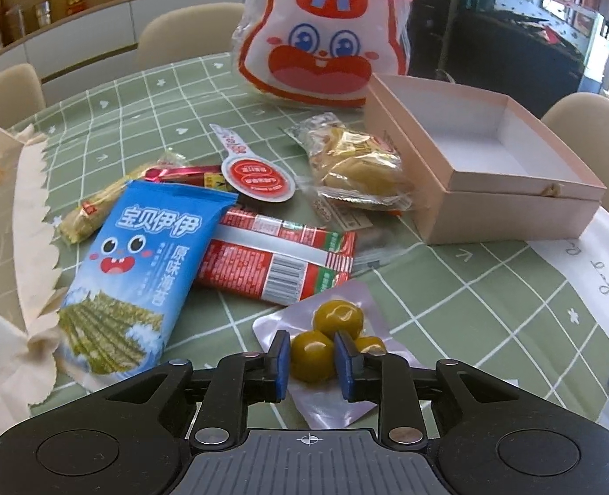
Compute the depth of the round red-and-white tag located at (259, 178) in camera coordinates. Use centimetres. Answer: ~25.6 centimetres.
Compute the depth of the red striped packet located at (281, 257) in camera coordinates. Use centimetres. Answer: ~20.8 centimetres.
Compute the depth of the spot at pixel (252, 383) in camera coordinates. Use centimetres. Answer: ~9.2 centimetres.
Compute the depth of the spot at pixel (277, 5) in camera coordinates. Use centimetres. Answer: ~30.9 centimetres.
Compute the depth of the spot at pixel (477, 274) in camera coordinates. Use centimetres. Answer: ~22.1 centimetres.
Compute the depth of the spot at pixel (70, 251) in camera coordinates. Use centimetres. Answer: ~22.4 centimetres.
